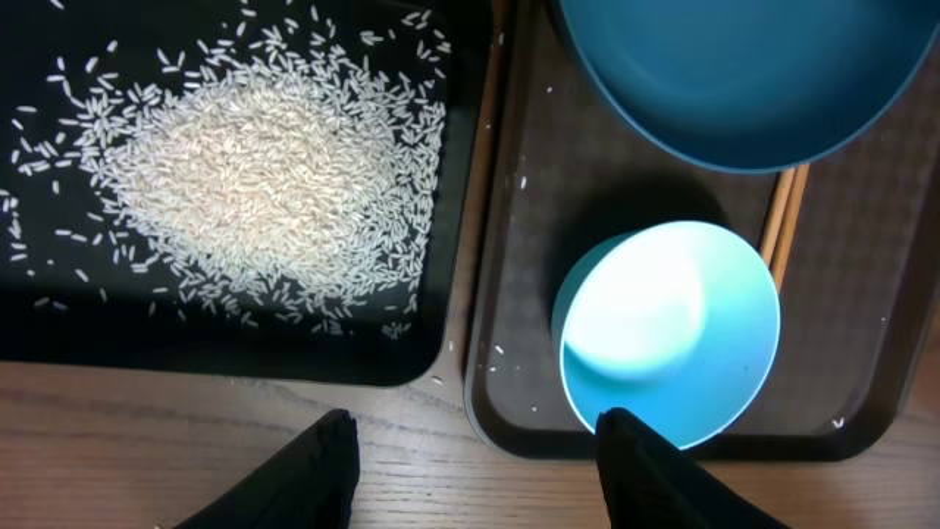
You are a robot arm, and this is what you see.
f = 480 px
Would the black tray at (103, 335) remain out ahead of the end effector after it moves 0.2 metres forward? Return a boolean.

False

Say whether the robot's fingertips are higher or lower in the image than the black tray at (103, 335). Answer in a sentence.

In the image, the robot's fingertips appear lower than the black tray at (103, 335).

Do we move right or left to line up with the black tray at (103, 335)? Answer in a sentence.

From the hand's current position, the black tray at (103, 335) is to the left.

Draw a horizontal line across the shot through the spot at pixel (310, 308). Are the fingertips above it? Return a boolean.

False.

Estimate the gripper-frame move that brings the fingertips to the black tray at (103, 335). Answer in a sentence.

It's 0.171 metres to the left, 0.053 metres down and 0.111 metres forward.

